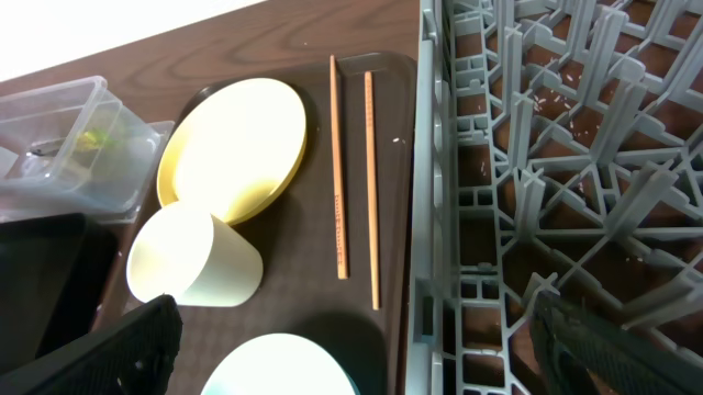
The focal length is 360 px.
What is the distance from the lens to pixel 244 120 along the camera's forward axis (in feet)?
1.348

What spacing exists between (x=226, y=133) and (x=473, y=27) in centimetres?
28.6

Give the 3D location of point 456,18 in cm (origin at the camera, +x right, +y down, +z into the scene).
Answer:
(10.7, -17.6, 35.0)

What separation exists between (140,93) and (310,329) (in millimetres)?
464

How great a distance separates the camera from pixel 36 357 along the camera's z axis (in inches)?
12.70

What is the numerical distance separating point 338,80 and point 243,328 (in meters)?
0.260

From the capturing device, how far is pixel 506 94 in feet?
0.881

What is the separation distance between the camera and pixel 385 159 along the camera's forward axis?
0.322 m

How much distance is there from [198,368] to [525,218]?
280mm

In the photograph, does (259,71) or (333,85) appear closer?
(333,85)

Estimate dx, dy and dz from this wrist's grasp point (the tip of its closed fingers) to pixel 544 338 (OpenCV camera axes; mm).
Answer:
(50, 1, -6)

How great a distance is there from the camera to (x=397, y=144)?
0.324 meters

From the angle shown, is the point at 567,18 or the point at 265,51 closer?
the point at 567,18

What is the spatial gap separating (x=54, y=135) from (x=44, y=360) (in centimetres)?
58.1

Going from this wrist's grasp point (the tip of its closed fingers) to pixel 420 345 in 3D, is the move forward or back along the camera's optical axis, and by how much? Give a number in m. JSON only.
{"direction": "forward", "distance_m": 0.063}

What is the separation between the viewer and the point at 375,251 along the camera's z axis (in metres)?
0.283

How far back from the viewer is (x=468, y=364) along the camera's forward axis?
22.3 centimetres

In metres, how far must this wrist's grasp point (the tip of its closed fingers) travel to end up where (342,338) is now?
0.185

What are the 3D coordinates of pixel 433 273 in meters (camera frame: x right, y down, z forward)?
(0.042, 0.039, 0.175)

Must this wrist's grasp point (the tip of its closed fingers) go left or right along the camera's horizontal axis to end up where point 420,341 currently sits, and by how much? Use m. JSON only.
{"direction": "right", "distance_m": 0.033}

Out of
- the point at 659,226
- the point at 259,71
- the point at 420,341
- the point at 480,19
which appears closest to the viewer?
the point at 420,341

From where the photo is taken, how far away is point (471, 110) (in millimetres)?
305

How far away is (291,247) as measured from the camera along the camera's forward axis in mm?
317

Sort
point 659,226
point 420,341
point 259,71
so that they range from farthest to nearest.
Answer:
point 259,71 > point 659,226 > point 420,341

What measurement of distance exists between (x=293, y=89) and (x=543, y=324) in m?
0.372

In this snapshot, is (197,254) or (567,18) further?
(567,18)

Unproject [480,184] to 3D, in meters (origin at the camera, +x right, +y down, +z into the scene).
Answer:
(0.101, -0.008, 0.272)
